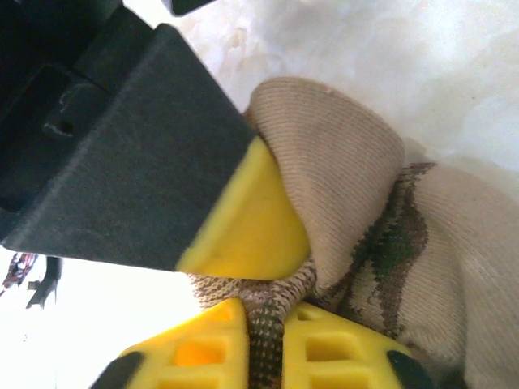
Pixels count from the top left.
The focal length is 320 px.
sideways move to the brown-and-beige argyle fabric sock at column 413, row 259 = 1.7 in right
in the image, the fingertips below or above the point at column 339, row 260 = below
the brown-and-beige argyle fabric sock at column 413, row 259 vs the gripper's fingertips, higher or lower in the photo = higher
